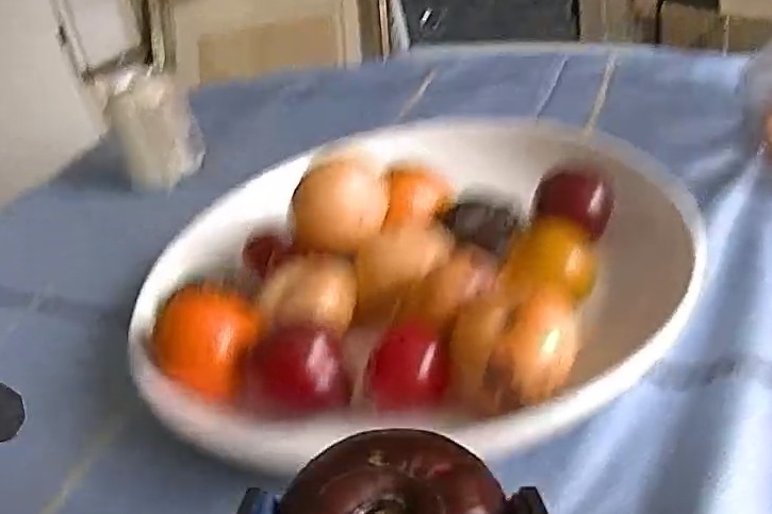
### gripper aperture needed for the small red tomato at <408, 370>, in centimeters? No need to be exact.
3 cm

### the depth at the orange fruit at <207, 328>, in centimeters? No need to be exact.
24 cm

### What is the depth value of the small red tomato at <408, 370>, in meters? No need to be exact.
0.22 m

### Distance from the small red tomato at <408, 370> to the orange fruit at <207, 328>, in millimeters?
77 mm

